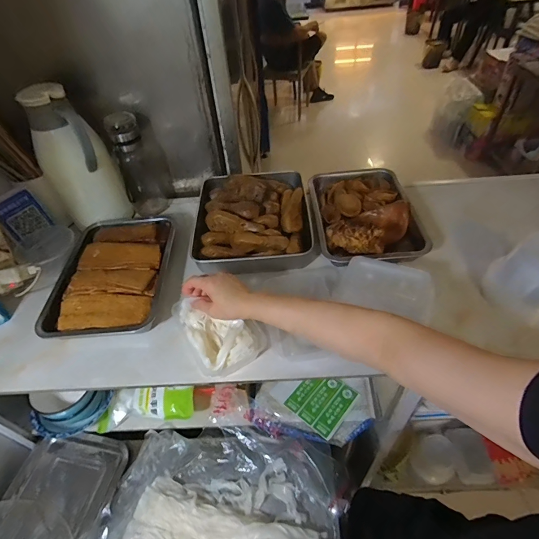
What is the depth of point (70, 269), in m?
0.662
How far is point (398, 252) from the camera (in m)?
0.747
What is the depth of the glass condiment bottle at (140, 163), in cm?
81.3
